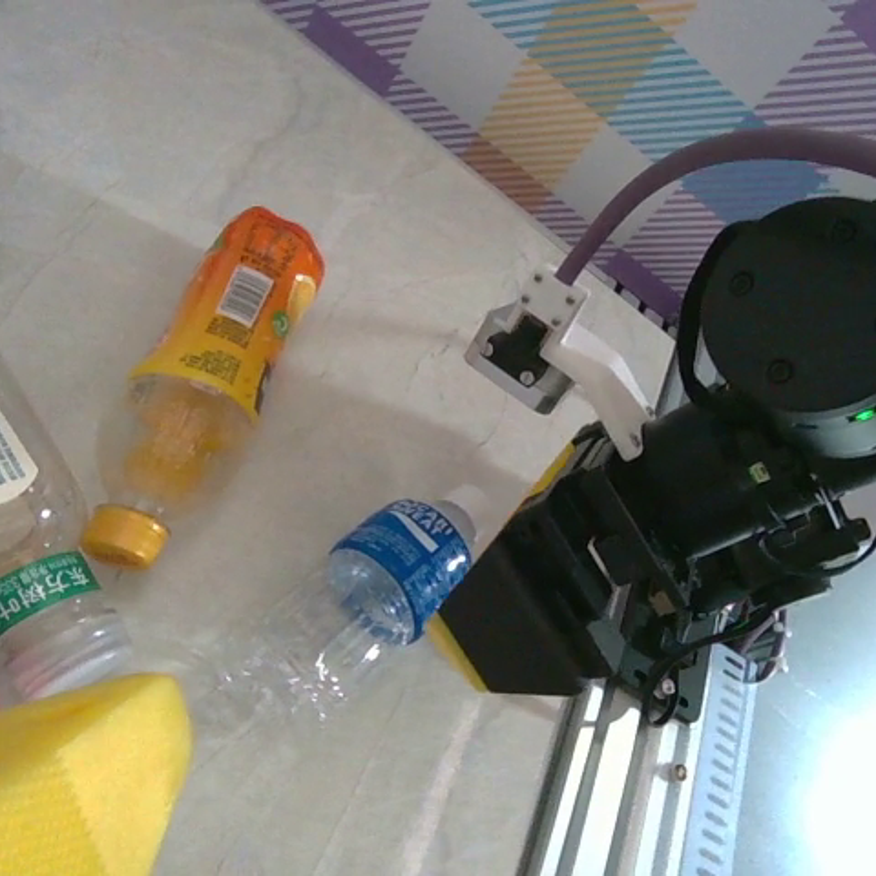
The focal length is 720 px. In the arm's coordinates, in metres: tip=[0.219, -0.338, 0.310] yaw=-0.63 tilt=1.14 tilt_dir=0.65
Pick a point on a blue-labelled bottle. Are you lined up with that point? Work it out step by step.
Blue-labelled bottle: at (391, 573)
Where the gripper would land if lowered straight down: (181, 859)
Error right in the picture: about 0.054 m
Error up in the picture: about 0.116 m
Picture right, in the arm's axes = (cos(yaw), sin(yaw)) = (cos(-0.63), sin(-0.63)) = (0.808, -0.589)
Picture up, in the arm's axes = (-sin(yaw), cos(yaw)) = (0.589, 0.808)
Move = error right * picture right + error up * picture up = 0.054 * (0.808, -0.589) + 0.116 * (0.589, 0.808) = (0.112, 0.062) m
New position = tip + move = (0.219, -0.338) + (0.112, 0.062) = (0.331, -0.276) m
Length of the move = sqrt(0.112^2 + 0.062^2) = 0.128 m
Lined up (within 0.02 m)? 0.128 >= 0.02, so no
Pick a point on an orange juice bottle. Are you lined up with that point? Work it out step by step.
Orange juice bottle: at (172, 442)
Where the gripper would land if lowered straight down: (181, 859)
Error right in the picture: about -0.054 m
Error up in the picture: about 0.170 m
Picture right, in the arm's axes = (cos(yaw), sin(yaw)) = (cos(-0.63), sin(-0.63)) = (0.808, -0.589)
Picture up, in the arm's axes = (-sin(yaw), cos(yaw)) = (0.589, 0.808)
Move = error right * picture right + error up * picture up = -0.054 * (0.808, -0.589) + 0.170 * (0.589, 0.808) = (0.056, 0.169) m
New position = tip + move = (0.219, -0.338) + (0.056, 0.169) = (0.275, -0.169) m
Length of the move = sqrt(0.056^2 + 0.169^2) = 0.178 m
Lined up (within 0.02 m)? 0.178 >= 0.02, so no
